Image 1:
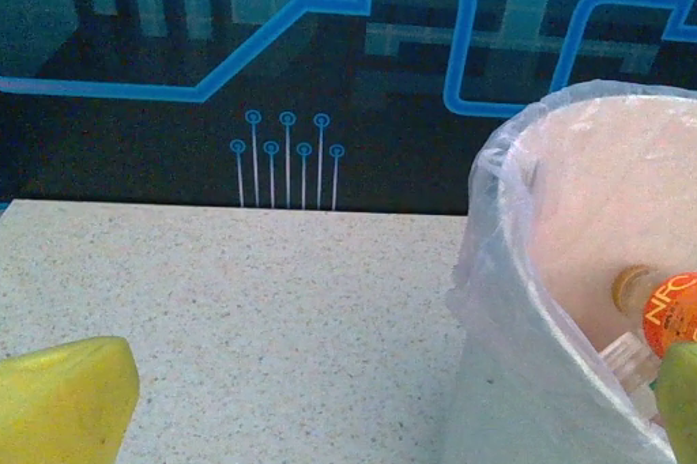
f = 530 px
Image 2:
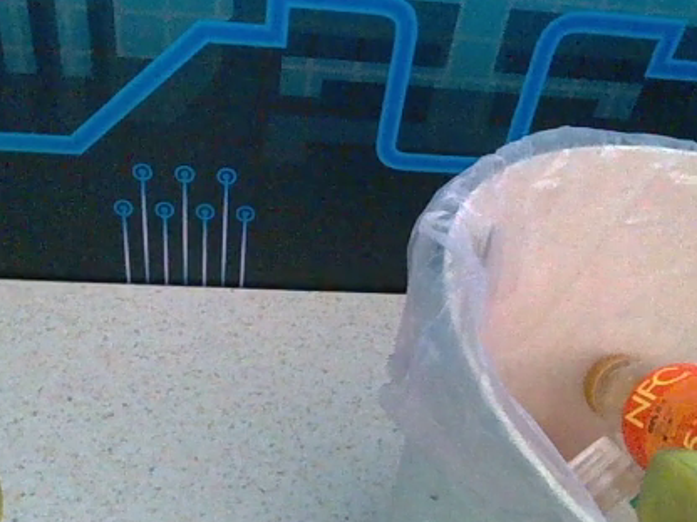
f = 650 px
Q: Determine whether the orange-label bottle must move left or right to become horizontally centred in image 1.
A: left
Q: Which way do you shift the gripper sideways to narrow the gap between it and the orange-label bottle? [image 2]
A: right
